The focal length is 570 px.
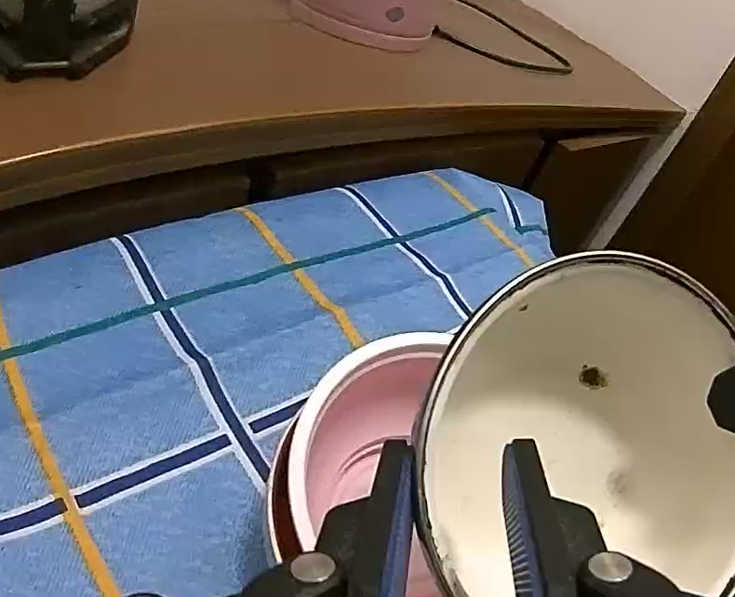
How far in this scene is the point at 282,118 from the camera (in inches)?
13.54

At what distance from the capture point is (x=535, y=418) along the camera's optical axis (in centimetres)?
15.7

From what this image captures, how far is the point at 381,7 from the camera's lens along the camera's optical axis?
0.46m

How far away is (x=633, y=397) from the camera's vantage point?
157 millimetres

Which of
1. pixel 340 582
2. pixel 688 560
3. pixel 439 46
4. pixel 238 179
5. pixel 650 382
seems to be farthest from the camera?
pixel 439 46

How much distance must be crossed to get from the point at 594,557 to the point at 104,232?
31.0cm

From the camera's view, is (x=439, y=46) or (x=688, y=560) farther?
(x=439, y=46)

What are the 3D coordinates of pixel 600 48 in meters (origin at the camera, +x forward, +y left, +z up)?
(0.857, -0.386, 0.435)

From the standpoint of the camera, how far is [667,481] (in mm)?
149

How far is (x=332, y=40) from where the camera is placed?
466 mm

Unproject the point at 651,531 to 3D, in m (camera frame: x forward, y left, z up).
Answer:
(0.145, -0.082, -0.070)

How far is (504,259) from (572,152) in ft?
0.92

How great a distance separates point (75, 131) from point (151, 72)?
0.09 metres

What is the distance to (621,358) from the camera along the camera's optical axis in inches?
6.14

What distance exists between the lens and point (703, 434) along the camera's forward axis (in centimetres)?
14.7

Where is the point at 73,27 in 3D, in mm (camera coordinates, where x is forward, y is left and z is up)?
(286, 184, 161)

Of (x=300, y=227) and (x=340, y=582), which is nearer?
(x=340, y=582)

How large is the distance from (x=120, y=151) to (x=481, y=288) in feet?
0.76

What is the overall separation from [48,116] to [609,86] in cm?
67.2

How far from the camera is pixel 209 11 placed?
444 millimetres

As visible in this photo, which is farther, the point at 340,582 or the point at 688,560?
the point at 688,560

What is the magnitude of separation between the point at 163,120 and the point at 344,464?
0.711ft

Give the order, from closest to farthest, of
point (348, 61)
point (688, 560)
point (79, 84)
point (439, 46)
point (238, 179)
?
point (688, 560)
point (79, 84)
point (238, 179)
point (348, 61)
point (439, 46)
